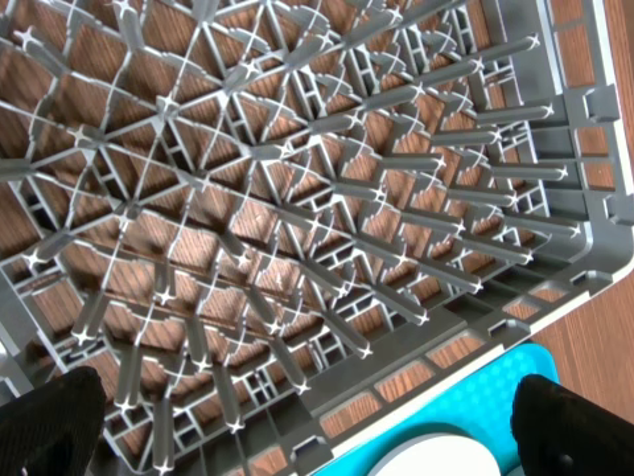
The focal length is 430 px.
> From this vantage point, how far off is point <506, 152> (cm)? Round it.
42 cm
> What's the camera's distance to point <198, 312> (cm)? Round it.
35 cm
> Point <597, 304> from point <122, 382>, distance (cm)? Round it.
53 cm
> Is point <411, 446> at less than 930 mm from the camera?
Yes
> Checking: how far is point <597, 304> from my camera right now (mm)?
524 mm
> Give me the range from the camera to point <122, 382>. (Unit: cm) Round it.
29 cm
